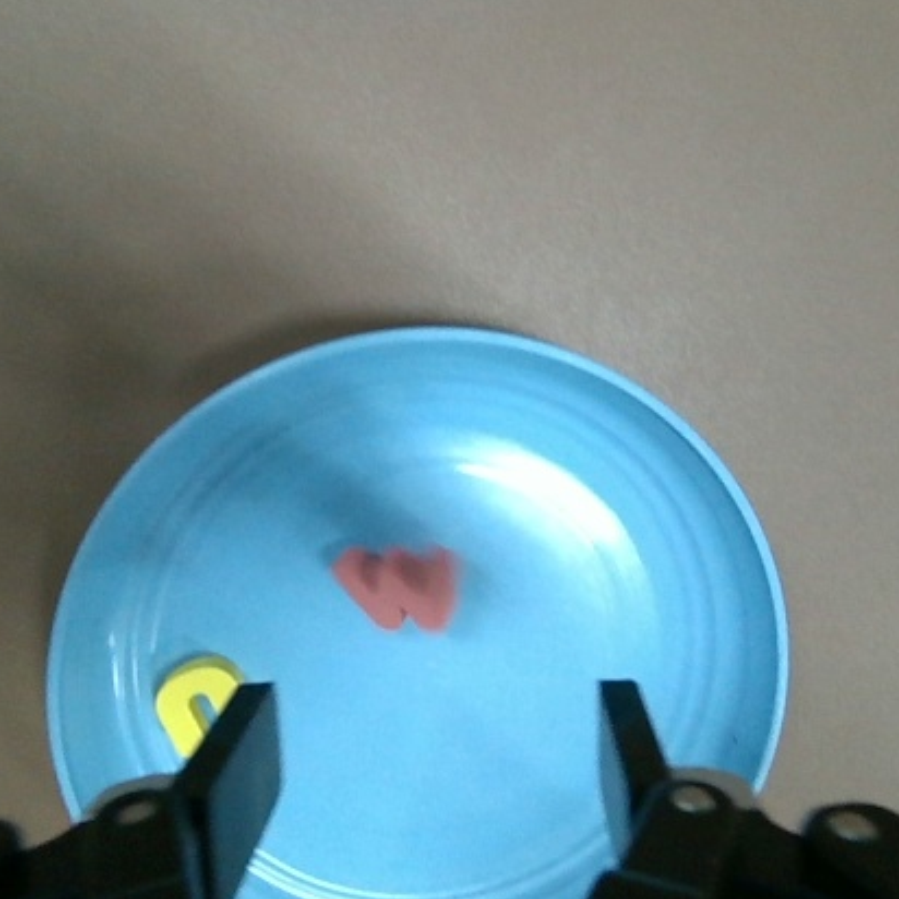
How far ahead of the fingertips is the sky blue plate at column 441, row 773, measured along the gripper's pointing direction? about 77mm
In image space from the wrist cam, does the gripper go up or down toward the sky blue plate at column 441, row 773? down
